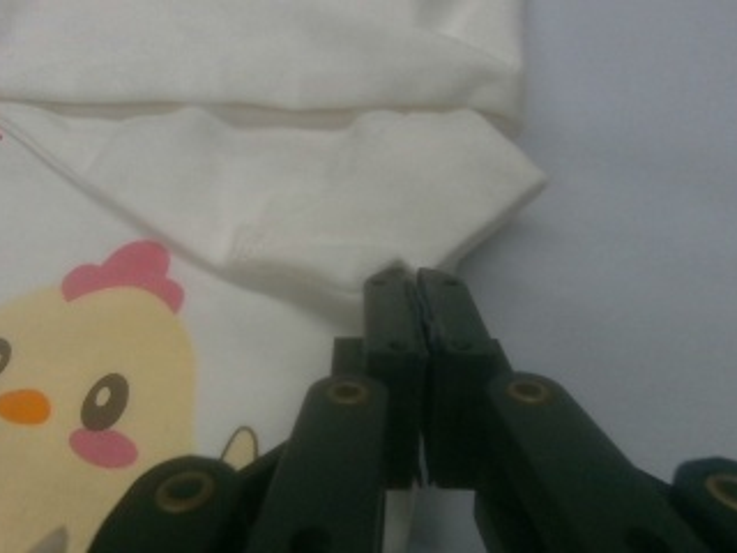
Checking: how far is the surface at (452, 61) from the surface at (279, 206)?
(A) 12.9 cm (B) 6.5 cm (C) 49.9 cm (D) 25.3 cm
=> B
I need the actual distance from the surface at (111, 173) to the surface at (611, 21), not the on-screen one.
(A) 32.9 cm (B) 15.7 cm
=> B
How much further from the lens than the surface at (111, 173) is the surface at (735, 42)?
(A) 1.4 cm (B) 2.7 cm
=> B
